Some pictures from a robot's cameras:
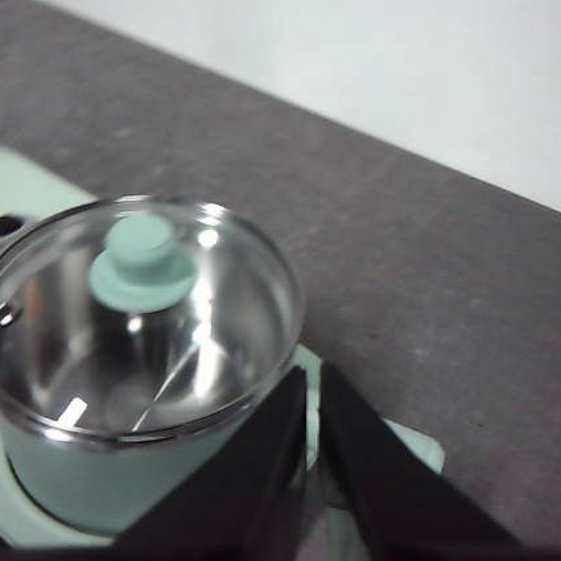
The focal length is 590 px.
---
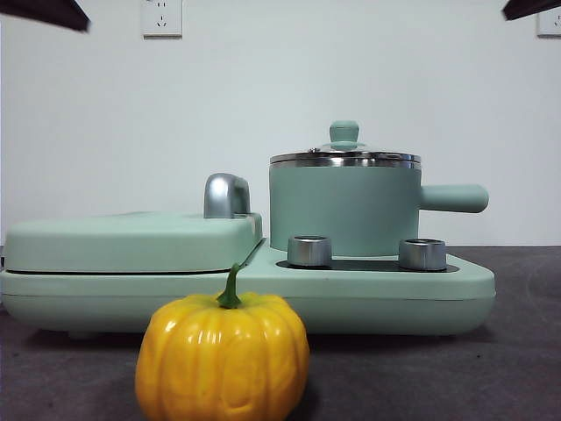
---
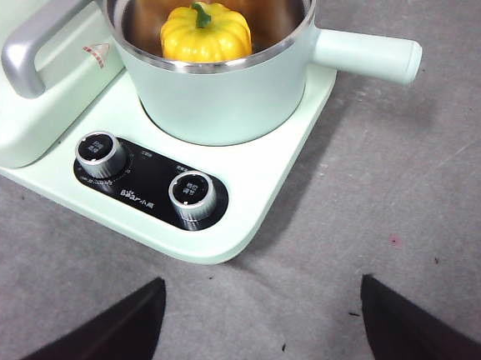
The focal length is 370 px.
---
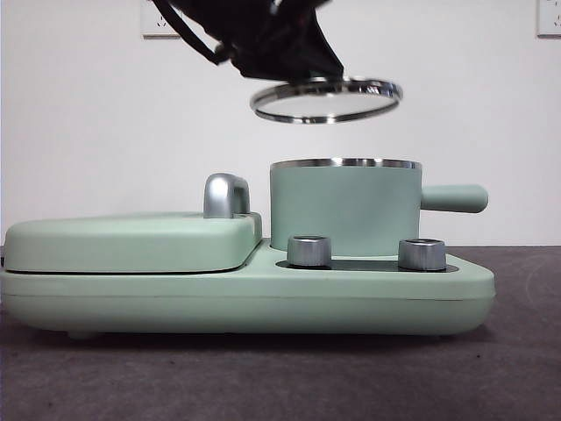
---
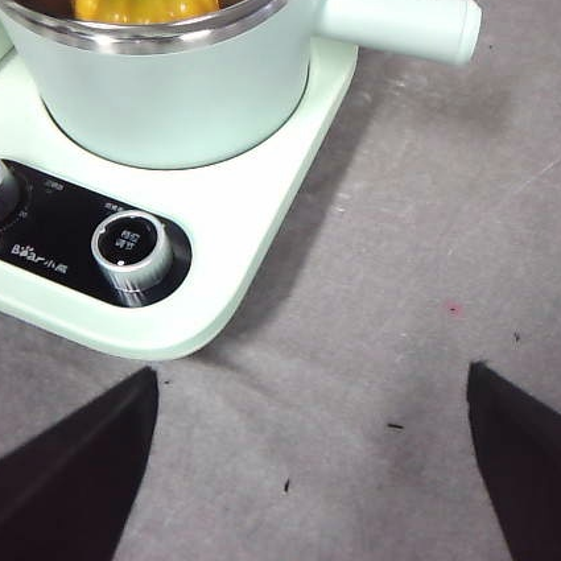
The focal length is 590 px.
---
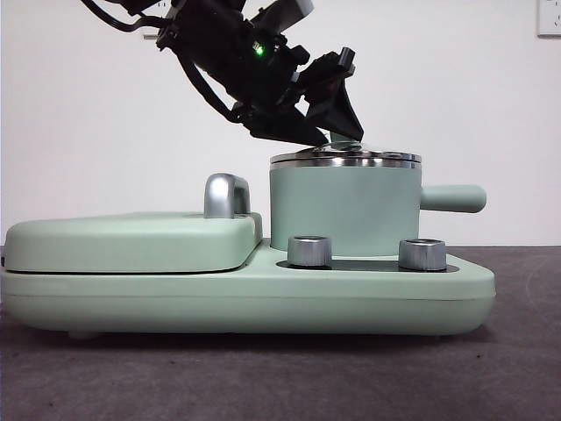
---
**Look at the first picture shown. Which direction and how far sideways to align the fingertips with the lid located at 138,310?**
About 8.0 centimetres to the left, I think.

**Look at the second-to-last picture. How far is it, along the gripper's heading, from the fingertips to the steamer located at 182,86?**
16.8 centimetres forward.

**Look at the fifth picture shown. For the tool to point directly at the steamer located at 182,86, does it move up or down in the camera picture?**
Up from the camera's view.

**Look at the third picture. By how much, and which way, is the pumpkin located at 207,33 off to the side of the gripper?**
That's 4.6 centimetres to the left.

